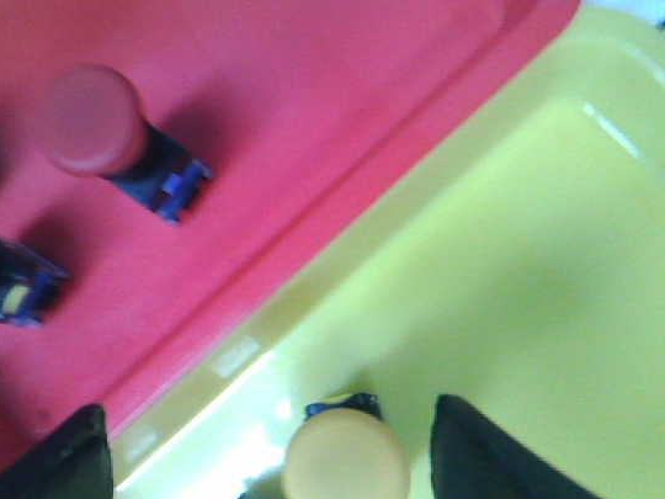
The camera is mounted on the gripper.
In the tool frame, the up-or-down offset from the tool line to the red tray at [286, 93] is 5.4 cm up.
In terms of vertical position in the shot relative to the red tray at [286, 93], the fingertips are further down.
